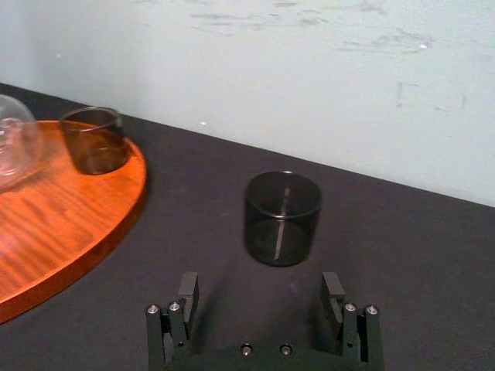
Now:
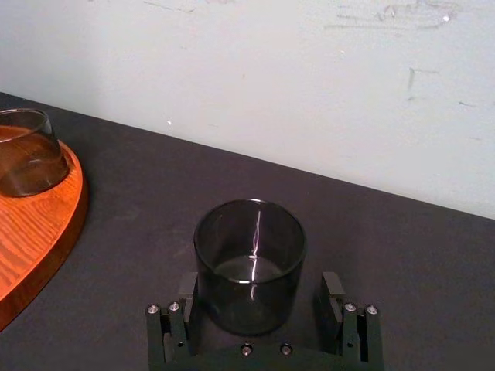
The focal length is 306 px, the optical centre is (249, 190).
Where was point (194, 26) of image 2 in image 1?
[231, 47]
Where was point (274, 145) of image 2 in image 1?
[291, 142]
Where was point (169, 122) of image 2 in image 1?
[203, 123]
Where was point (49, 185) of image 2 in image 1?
[115, 167]
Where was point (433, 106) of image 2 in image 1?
[416, 110]
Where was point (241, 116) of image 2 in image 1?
[265, 117]
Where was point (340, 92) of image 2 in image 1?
[345, 99]
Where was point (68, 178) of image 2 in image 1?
[129, 162]
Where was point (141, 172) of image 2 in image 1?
[185, 160]
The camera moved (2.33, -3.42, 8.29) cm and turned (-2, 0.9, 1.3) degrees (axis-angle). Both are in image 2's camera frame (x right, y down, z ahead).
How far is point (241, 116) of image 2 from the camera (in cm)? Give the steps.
Same point in image 1: (265, 117)
Lens distortion: small
With the camera's turn undone = (265, 117) rotated by (2, -0.9, -1.3) degrees = (259, 105)
Disparity in x = 259 - 241 = 18 px
Pixels from centre = 259 - 249 = 10 px
Depth = (focal length · move right - pixels from centre · move ahead) / disparity = (306 · 2.33 - 10 · 8.29) / 18 = (712.98 - 82.9) / 18 = 630.08 / 18 = 35.0 cm
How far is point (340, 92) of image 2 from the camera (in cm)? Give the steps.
Same point in image 1: (345, 99)
Lens distortion: small
With the camera's turn undone = (345, 99) rotated by (2, -0.9, -1.3) degrees = (339, 86)
Disparity in y = 86 - 92 = -6 px, too small to triangulate
Estimated depth ≈ 29.6 cm
